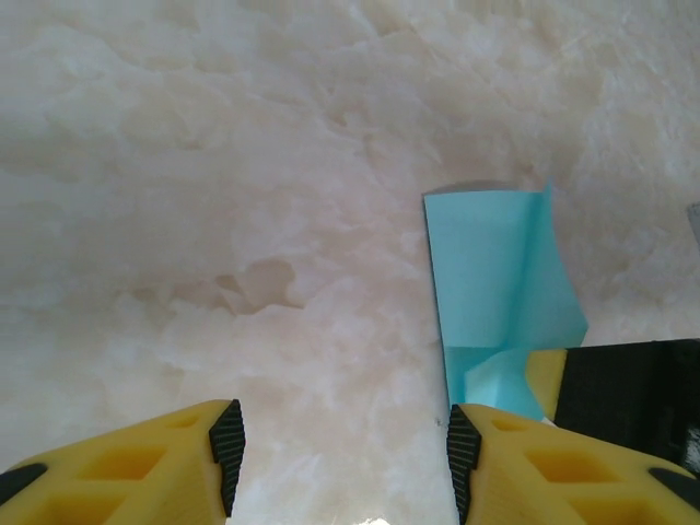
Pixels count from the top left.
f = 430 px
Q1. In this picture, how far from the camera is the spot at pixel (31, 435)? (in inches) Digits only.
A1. 6.5

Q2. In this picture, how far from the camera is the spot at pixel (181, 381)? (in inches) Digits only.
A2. 7.5

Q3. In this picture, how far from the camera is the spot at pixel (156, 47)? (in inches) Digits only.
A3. 8.4

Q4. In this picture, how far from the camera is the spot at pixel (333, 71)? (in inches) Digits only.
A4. 10.1

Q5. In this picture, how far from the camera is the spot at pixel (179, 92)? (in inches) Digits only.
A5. 8.4

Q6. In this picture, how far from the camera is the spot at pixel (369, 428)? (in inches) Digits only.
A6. 8.8

